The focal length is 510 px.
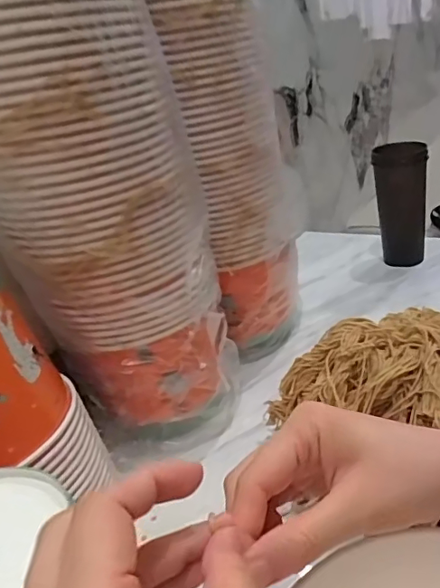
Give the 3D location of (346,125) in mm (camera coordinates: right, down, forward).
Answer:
(289, -364, 1139)

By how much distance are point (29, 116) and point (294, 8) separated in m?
0.667

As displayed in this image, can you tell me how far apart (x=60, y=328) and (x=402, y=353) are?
30.6 cm

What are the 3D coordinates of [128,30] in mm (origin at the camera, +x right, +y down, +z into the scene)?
(-61, -195, 441)

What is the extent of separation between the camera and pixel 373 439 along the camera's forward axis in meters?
0.230

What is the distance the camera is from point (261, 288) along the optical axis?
0.604 meters

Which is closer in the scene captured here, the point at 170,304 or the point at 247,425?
the point at 170,304

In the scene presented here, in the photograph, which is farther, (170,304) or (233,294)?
(233,294)

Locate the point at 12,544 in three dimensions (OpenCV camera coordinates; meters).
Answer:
(-0.105, 0.134, 0.285)

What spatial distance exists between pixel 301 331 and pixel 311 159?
1.503ft

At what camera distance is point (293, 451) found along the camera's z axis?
0.766ft

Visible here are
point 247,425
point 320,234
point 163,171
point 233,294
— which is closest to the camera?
point 163,171

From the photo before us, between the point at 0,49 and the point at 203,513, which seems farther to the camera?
the point at 203,513

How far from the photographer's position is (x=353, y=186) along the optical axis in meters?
1.251

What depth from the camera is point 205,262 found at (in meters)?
0.532

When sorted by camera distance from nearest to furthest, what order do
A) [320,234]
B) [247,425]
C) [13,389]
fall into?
1. [13,389]
2. [247,425]
3. [320,234]

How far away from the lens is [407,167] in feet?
2.417

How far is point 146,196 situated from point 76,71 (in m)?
0.098

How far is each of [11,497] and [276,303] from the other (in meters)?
0.389

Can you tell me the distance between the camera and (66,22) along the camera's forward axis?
15.89 inches

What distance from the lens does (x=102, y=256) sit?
46.9 centimetres

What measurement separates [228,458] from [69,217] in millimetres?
267

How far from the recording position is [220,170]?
569 mm
